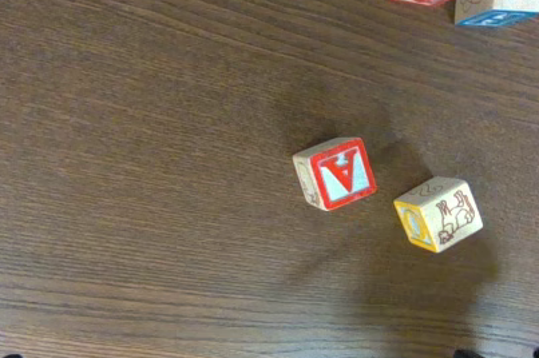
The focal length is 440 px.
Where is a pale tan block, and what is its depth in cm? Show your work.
Location: (438, 209)
Endpoints: (405, 230), (472, 197)
Apparent size = √((472 - 405)² + (230 - 197)²) = 75 px
True size ≈ 4.1 cm
Depth = focal length × true size / apparent size = 440 × 4.1 / 75 = 24.1 cm
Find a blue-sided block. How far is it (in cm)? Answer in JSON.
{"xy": [498, 18], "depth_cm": 23.3}
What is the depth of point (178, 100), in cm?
23.1
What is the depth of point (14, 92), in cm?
21.8
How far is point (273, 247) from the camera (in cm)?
25.5
